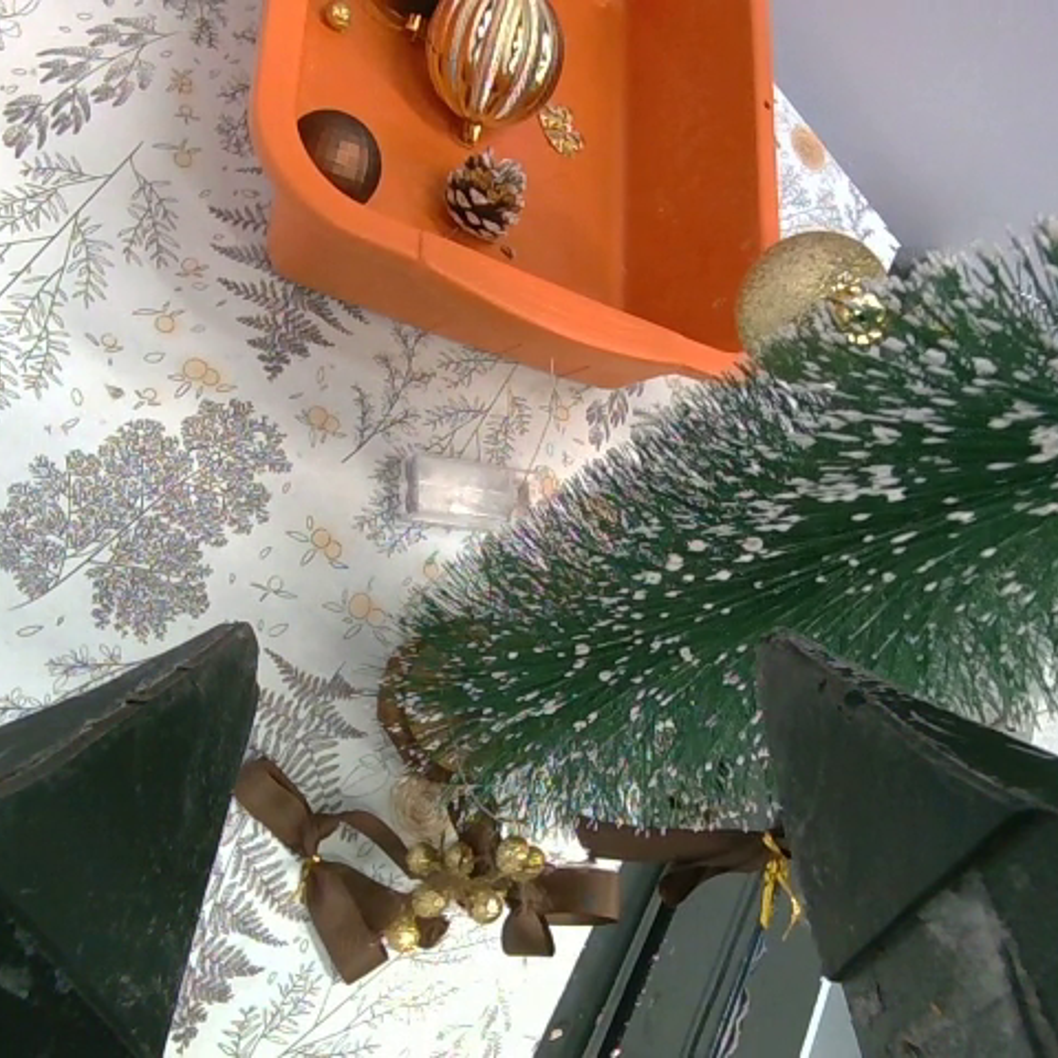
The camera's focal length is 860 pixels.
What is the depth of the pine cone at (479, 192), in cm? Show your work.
Physical size ~ 4.2 cm
Endpoints: (448, 179), (521, 210)
Size in pixels = sqrt((521 - 448)**2 + (210 - 179)**2) = 79 px
Distance from the camera = focal length * physical size / size in pixels = 860 * 4.2 / 79 = 45.7 cm
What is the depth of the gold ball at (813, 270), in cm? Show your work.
Physical size ~ 3.4 cm
Endpoints: (736, 313), (859, 245)
Size in pixels = sqrt((859 - 736)**2 + (313 - 245)**2) = 141 px
Distance from the camera = focal length * physical size / size in pixels = 860 * 3.4 / 141 = 20.7 cm
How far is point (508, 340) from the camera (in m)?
0.44
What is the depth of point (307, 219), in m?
0.33
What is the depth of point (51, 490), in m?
0.35
